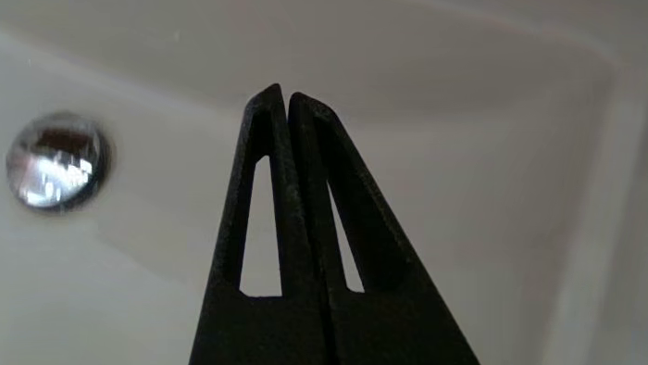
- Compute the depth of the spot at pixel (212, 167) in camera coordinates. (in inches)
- 14.3in
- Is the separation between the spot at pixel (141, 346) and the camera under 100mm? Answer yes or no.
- No
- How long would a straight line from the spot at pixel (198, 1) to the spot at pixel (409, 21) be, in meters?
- 0.119m
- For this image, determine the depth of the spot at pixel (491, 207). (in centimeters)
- 28.5cm
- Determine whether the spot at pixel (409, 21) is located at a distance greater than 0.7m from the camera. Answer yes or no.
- No
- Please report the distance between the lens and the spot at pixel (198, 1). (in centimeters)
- 31.8cm
